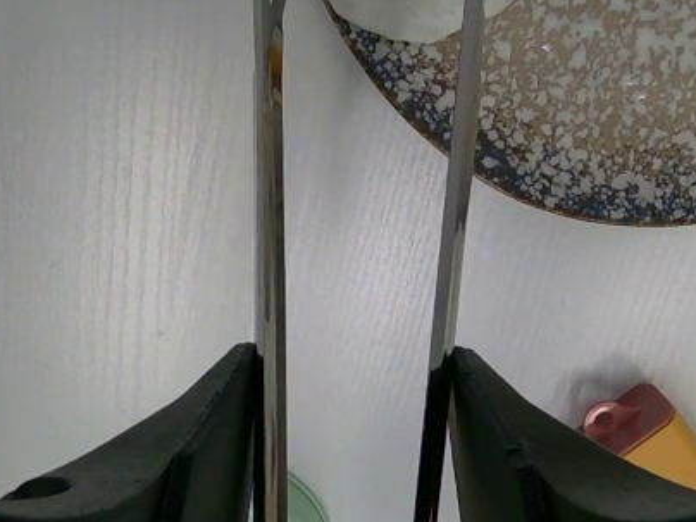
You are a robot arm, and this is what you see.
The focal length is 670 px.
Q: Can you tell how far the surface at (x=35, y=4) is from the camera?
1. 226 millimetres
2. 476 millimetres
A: 1. 226 millimetres
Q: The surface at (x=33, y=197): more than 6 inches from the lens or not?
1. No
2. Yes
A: 2. Yes
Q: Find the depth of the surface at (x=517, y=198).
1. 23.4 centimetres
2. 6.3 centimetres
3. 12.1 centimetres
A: 1. 23.4 centimetres
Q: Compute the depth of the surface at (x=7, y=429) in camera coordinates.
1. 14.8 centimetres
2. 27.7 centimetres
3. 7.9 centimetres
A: 2. 27.7 centimetres
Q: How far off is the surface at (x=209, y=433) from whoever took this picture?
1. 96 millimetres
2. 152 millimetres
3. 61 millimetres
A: 1. 96 millimetres
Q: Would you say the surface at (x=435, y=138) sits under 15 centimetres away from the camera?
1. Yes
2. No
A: 2. No
